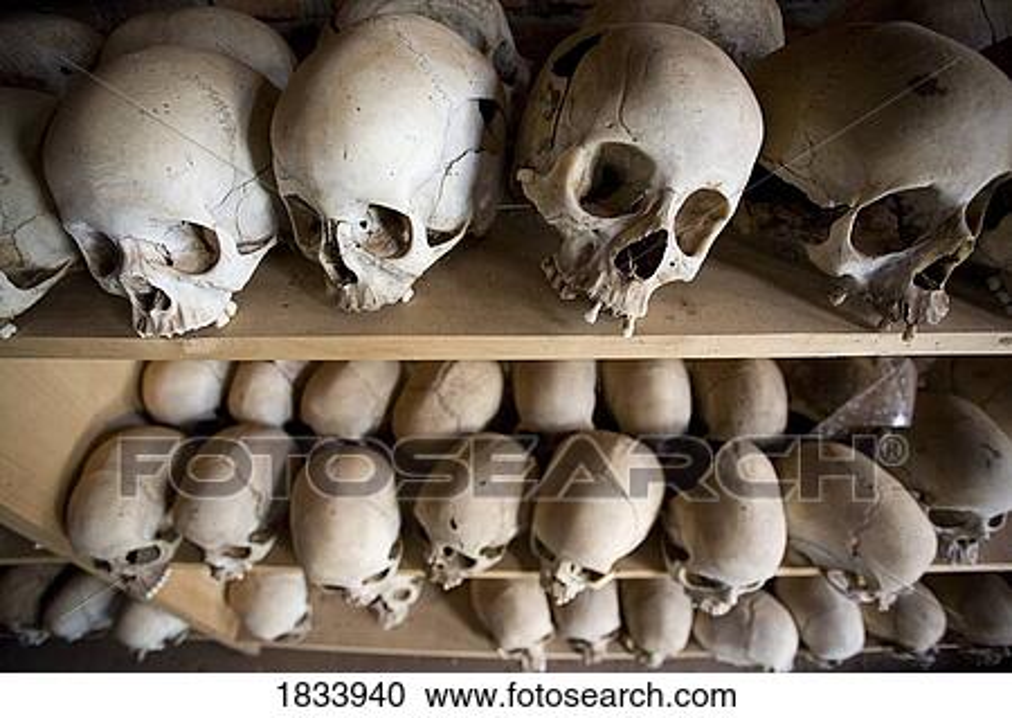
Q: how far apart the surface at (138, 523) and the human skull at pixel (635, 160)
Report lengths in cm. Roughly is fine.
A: 52 centimetres
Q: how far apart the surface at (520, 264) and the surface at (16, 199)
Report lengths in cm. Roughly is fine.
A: 30 centimetres
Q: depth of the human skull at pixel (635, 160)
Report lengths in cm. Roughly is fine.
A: 60 centimetres
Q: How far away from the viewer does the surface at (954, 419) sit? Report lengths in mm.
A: 845 millimetres
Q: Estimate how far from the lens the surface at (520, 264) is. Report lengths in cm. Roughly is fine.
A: 68 centimetres
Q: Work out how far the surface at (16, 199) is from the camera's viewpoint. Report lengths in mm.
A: 607 millimetres
